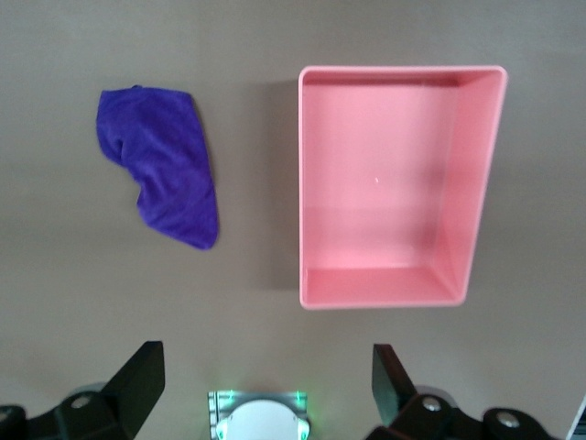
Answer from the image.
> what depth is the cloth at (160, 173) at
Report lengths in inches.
19.9 in.
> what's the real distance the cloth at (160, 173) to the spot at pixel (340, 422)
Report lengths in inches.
24.1 in.
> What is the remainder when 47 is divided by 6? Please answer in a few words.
The remainder is 5.
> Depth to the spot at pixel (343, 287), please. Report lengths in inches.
21.7 in.
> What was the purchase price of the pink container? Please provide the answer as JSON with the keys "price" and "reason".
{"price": null, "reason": "The purchase price cannot be determined from the photo."}
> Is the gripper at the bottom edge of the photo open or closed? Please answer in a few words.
It is open.
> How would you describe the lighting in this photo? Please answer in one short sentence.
The lighting is fairly soft and even, with faint shadows on the surface.
